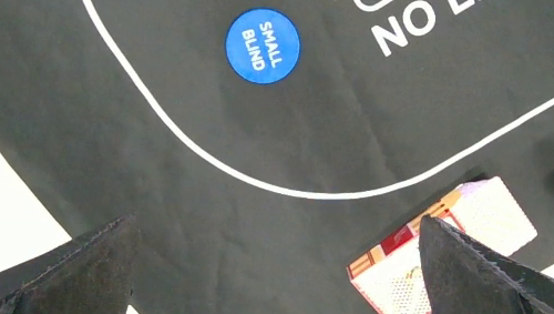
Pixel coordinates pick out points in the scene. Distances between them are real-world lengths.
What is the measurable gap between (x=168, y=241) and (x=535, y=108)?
288 mm

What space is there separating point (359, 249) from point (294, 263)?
0.05 metres

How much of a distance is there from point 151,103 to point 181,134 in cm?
2.9

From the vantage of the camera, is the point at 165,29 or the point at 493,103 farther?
the point at 493,103

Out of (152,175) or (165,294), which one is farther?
(165,294)

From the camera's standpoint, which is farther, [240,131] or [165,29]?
[240,131]

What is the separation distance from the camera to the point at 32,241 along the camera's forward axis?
360 mm

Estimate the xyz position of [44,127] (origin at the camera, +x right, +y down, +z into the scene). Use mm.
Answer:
(-158, -21, 332)

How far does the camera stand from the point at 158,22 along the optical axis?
0.31 m

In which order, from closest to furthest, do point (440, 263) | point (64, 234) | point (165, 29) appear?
point (440, 263), point (165, 29), point (64, 234)

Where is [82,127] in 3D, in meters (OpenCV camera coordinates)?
(-0.133, -0.021, 0.333)

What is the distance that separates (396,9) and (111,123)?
20.8 centimetres

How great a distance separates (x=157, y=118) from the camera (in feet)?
1.09

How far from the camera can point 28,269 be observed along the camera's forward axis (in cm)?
10.2

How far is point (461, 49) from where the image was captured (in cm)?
32.1

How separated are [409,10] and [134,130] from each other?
0.670 ft

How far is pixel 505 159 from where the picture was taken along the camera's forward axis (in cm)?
34.8

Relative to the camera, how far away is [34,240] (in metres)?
0.36

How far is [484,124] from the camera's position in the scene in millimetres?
339

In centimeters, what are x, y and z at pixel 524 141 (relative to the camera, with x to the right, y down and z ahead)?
(18.5, -1.2, 34.4)

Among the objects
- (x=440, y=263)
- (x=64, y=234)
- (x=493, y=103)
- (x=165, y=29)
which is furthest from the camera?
(x=64, y=234)

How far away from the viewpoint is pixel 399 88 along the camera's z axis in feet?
1.08

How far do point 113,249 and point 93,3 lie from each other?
229 mm
